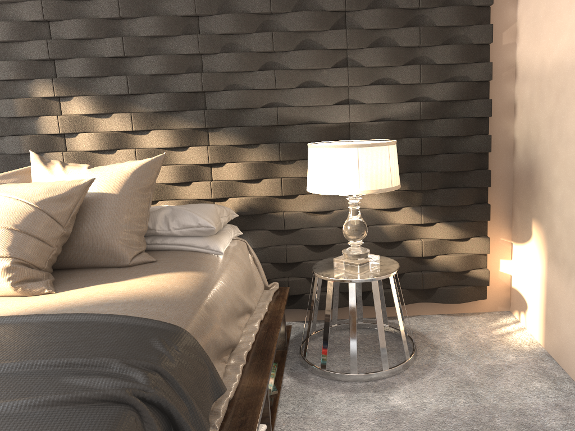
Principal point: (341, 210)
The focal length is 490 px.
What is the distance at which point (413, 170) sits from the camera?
2854 millimetres

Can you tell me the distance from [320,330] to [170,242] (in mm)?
982

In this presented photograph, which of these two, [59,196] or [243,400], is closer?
[243,400]

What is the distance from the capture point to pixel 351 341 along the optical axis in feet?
7.62

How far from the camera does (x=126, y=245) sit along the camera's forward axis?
2.14 m

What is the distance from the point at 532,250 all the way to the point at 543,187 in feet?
1.25

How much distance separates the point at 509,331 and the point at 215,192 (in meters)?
1.84

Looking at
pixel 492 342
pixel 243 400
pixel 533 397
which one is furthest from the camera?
pixel 492 342

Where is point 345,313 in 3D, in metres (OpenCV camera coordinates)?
(0.02, 0.64, 3.05)

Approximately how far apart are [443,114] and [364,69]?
512 mm

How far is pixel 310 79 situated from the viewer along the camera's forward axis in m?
2.75

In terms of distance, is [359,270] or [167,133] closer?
[359,270]

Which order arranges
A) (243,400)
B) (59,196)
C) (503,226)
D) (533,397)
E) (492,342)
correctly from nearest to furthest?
1. (243,400)
2. (59,196)
3. (533,397)
4. (492,342)
5. (503,226)

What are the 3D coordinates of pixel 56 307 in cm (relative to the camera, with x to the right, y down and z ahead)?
(-97, 33, 168)

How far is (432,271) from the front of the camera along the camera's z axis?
9.72 ft

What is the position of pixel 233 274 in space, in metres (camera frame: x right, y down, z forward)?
(-0.50, 0.29, 2.28)

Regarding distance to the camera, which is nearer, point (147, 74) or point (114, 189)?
point (114, 189)

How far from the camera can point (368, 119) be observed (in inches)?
109

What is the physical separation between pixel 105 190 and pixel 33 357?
3.33 feet

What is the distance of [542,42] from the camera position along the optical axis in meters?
2.44

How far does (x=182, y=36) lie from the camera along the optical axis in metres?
2.66

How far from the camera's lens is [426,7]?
2.68 metres

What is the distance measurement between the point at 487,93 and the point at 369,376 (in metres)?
1.67
